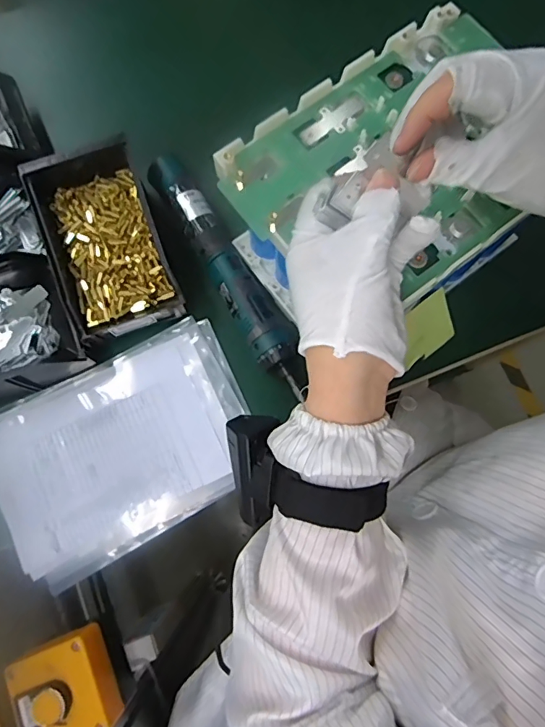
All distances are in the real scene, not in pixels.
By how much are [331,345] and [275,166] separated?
180 millimetres

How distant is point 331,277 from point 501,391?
1111 millimetres

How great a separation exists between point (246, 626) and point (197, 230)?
1.162ft

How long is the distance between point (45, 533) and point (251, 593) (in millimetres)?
252

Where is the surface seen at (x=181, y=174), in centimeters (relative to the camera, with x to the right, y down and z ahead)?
(-9.7, -20.0, 48.8)

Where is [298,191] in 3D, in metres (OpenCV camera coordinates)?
(0.020, -0.131, 0.352)

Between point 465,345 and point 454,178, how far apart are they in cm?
26.0

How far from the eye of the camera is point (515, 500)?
29.5cm

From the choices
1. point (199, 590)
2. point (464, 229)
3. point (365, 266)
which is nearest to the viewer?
point (365, 266)

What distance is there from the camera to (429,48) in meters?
0.38

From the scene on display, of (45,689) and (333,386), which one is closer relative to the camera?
(333,386)

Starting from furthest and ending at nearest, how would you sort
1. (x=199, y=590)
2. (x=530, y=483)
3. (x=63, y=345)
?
(x=199, y=590) → (x=63, y=345) → (x=530, y=483)

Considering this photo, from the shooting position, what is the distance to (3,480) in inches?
17.46

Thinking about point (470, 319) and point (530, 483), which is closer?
point (530, 483)

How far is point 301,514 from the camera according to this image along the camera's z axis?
0.875ft

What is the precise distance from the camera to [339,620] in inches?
9.86

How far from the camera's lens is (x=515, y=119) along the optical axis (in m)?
0.23

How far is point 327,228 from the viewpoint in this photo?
275mm

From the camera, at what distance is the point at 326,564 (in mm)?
263

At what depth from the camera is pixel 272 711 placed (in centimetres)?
26.2

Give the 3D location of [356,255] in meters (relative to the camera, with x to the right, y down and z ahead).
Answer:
(0.046, -0.059, 0.251)

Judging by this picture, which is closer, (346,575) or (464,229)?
(346,575)

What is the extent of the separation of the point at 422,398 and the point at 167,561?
784 mm
